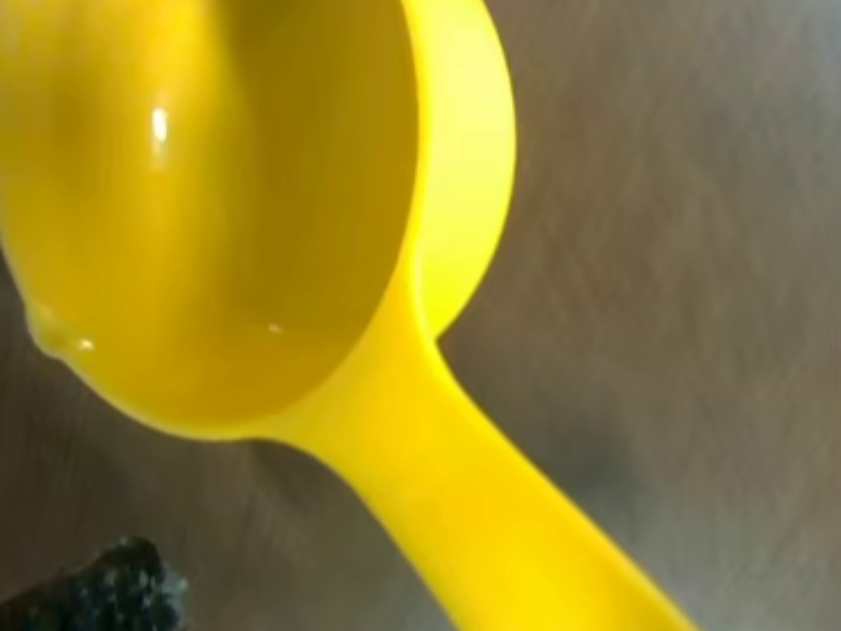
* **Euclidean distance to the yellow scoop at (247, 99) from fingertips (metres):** 0.08
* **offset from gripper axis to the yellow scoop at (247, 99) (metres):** 0.04 to the left, 0.05 up
